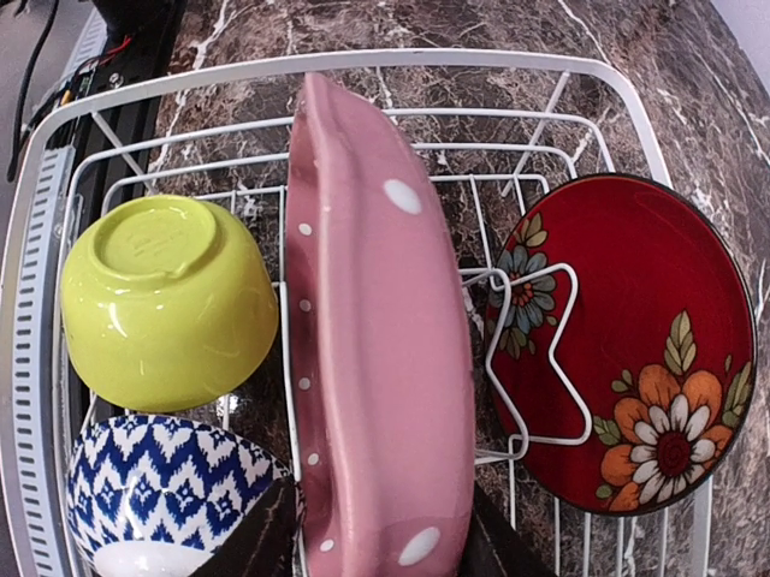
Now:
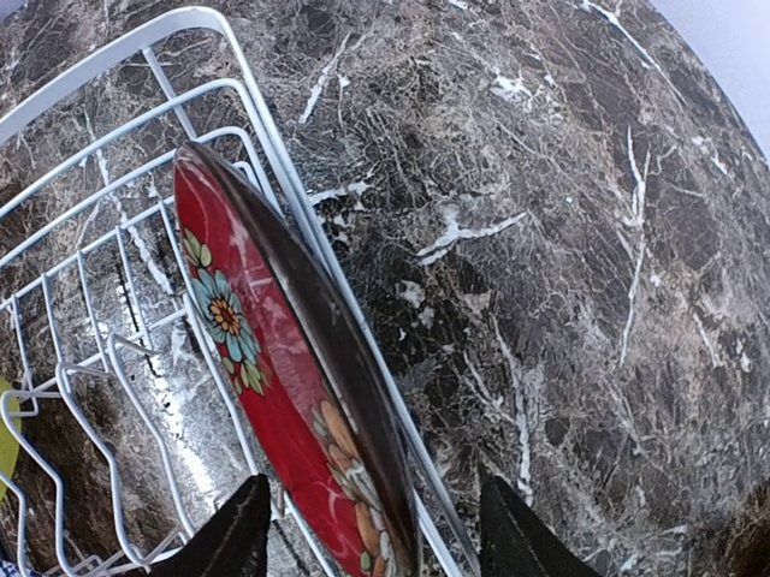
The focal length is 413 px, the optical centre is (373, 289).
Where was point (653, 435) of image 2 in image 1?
[720, 487]
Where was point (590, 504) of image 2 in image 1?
[670, 522]
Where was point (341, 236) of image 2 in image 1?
hidden
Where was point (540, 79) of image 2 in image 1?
[721, 202]
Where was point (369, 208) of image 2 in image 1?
hidden
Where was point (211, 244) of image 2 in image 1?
[558, 235]
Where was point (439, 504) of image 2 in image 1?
hidden
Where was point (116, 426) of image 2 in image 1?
hidden
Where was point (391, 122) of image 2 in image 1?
hidden
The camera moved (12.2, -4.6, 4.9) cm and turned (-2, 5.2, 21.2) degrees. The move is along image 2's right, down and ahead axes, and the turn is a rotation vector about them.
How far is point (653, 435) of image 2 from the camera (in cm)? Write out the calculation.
Same point in image 1: (720, 487)
Lens distortion: too large to triangulate
Depth by eye ≈ 20.2 cm
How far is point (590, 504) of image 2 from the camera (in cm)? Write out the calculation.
Same point in image 1: (670, 522)
Lens distortion: too large to triangulate
Depth by eye ≈ 19.4 cm
